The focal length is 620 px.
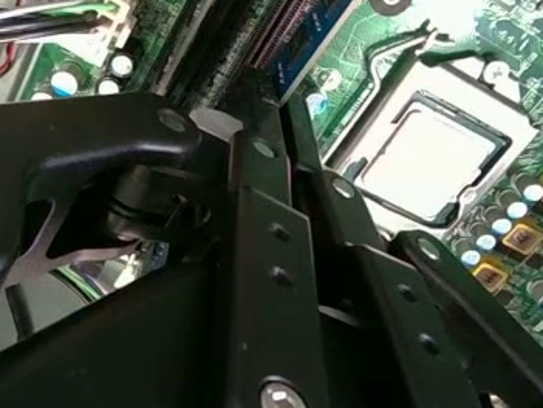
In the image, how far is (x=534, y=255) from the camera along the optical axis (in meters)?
0.219

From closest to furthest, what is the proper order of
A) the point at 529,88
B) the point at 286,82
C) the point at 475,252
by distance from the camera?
the point at 286,82 → the point at 529,88 → the point at 475,252

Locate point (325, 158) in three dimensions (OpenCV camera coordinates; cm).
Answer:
(1.6, -1.4, 19.1)

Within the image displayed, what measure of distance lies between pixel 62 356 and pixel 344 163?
13.5 cm

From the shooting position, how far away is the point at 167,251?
0.116m

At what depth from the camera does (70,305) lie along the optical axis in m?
0.239

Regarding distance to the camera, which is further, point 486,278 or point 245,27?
point 486,278

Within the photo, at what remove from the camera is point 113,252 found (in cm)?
11.2

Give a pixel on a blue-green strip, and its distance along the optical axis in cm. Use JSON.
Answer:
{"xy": [350, 3], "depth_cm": 16.0}

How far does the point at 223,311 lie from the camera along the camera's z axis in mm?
78

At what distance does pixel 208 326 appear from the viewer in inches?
3.24

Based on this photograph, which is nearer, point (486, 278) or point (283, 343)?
point (283, 343)

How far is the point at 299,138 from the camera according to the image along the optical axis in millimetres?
147

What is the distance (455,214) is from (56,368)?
15.9cm

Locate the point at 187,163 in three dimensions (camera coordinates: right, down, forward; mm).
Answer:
(-16, -8, 114)

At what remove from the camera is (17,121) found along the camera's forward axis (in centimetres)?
9.2

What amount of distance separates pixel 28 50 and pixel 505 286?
180 mm
